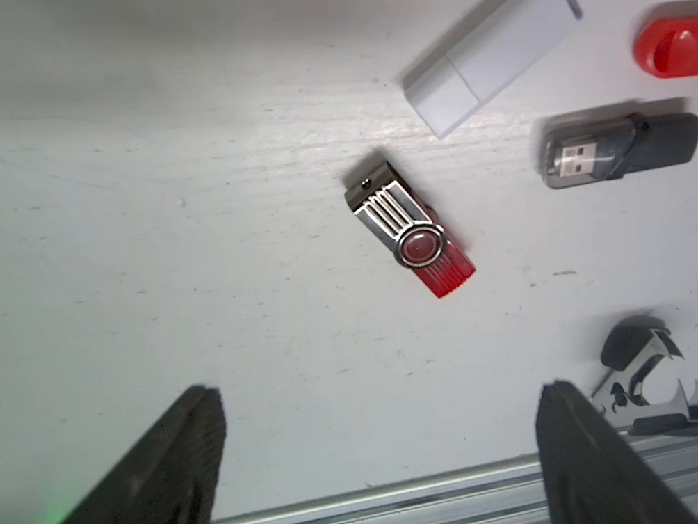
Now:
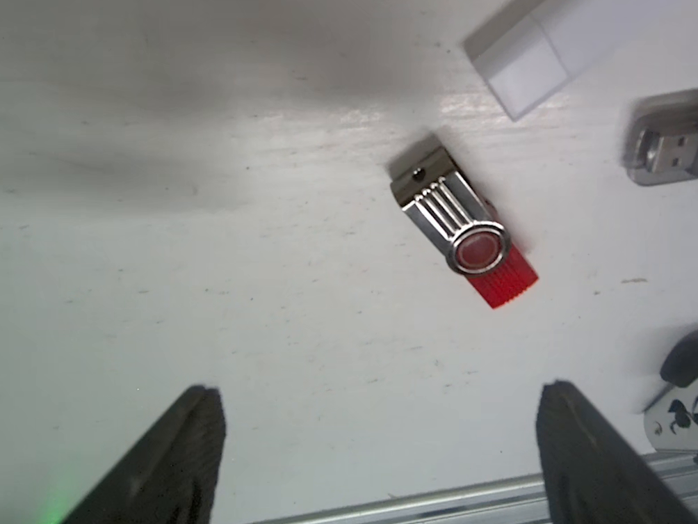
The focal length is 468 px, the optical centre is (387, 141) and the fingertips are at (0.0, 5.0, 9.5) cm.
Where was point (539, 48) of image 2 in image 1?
[453, 81]
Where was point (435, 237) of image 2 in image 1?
[383, 236]
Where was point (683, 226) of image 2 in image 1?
[597, 222]
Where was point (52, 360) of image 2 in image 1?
[61, 356]
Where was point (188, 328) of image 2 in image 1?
[179, 324]
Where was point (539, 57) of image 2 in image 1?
[454, 88]
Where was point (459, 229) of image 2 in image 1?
[402, 229]
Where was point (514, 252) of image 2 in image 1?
[454, 249]
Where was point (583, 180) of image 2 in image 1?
[507, 186]
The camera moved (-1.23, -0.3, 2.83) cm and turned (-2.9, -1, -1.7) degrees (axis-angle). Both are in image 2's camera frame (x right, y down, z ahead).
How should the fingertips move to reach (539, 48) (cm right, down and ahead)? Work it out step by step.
Match in image 1: (453, 81)
Lens distortion: small
Corrected for the turn = (453, 81) rotated by (2.9, 1, 1.7) degrees = (464, 59)
Shift in x = 464 - 539 = -75 px
Pixels from centre = 464 - 387 = 77 px
Depth = (focal length × move right - pixels from centre × move ahead) / shift = (468 × (-1.23) - 77 × 2.83) / (-75) = (-575.64 - 217.91) / (-75) = -793.55 / (-75) = 10.6 cm
Right of the camera = (x - centre x) × depth / focal length = (539 - 387) × 10.6 / 468 = 3.4 cm
Down from the camera = (y - centre y) × depth / focal length = (48 - 141) × 10.6 / 468 = -2.1 cm
From the fingertips = (right, down, depth) - fingertips = (3.4, -2.1, 10.6) - (0.0, 5.0, 9.5) = (3.4, -7.1, 1.1) cm
Between the fingers? no
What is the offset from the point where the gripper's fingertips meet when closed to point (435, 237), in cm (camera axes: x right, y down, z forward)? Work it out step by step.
Match in image 1: (383, 236)
Lens distortion: small
Corrected for the turn = (383, 236) rotated by (2.9, 1, 1.7) degrees = (389, 212)
Shift in x = 389 - 435 = -46 px
Pixels from centre = 389 - 387 = 2 px
Depth = (focal length × move right - pixels from centre × move ahead) / shift = (468 × (-1.23) - 2 × 2.83) / (-46) = (-575.64 - 5.66) / (-46) = -581.3 / (-46) = 12.6 cm
Right of the camera ≈ 1.3 cm
Down from the camera ≈ 2.4 cm
From the fingertips = (right, down, depth) - fingertips = (1.3, 2.4, 12.6) - (0.0, 5.0, 9.5) = (1.3, -2.6, 3.1) cm
Between the fingers? no
